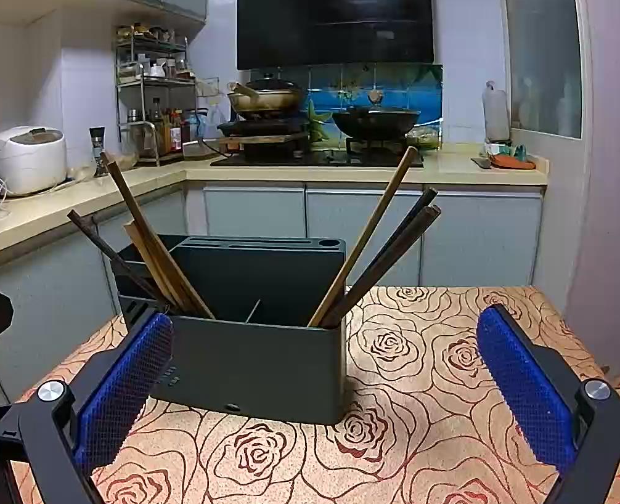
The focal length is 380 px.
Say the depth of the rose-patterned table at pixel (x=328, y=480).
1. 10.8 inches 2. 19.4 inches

1. 10.8 inches

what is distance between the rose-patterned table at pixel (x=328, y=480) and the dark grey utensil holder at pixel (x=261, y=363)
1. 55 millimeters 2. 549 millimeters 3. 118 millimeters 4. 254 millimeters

3. 118 millimeters

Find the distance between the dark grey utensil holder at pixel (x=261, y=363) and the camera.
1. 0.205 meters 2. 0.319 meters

2. 0.319 meters

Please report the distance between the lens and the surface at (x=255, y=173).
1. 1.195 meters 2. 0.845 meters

1. 1.195 meters

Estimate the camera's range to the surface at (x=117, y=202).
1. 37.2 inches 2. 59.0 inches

1. 37.2 inches

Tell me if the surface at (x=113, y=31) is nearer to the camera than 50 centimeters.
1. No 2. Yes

1. No

